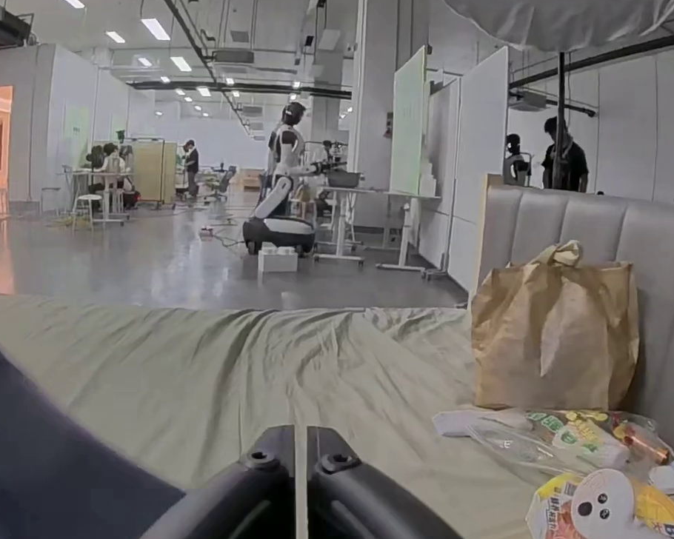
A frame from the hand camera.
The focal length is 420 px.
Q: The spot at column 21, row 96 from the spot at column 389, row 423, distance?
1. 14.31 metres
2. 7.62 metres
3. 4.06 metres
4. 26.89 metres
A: 2
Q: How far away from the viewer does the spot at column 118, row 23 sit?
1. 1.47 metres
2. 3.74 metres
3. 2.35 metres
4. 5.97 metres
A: 4
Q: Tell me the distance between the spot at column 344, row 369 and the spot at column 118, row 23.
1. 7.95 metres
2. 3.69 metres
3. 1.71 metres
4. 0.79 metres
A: 1
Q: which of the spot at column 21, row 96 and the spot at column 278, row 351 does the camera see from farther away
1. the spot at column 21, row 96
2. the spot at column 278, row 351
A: 1
